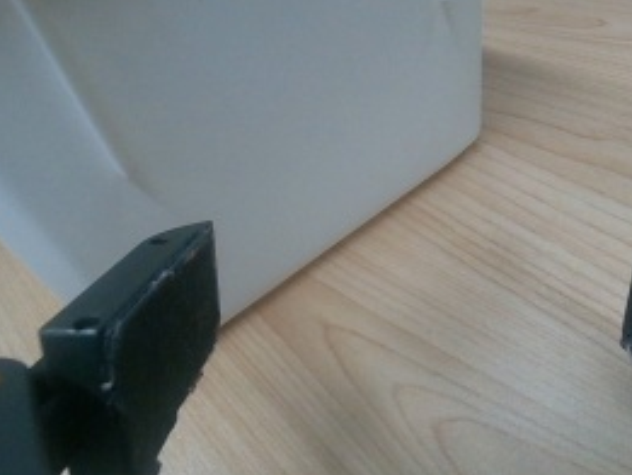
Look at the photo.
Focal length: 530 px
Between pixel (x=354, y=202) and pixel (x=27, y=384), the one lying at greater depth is pixel (x=354, y=202).
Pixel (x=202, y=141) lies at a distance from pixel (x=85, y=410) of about 7.7 cm.
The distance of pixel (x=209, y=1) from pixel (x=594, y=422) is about 13.2 cm.
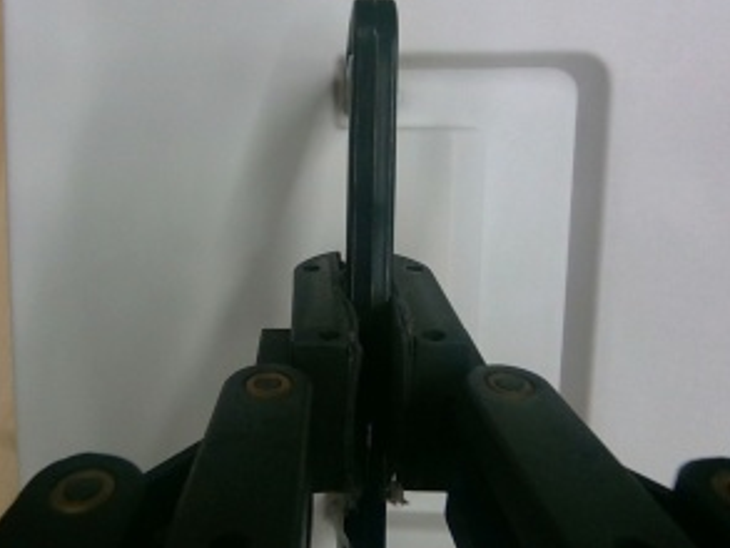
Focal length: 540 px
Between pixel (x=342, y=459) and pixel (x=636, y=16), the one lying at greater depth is pixel (x=636, y=16).
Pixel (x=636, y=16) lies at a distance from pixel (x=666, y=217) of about 5.5 cm.
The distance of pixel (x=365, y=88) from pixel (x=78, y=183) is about 8.9 cm.
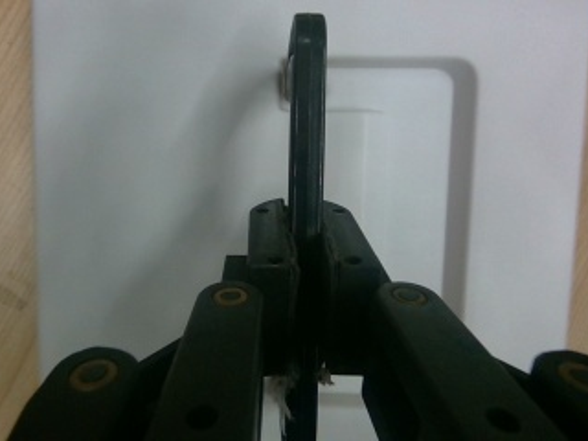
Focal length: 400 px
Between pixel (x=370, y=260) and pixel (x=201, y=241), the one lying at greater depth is pixel (x=201, y=241).
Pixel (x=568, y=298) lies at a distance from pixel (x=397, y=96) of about 12.4 cm.
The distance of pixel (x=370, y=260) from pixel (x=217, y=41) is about 12.4 cm.
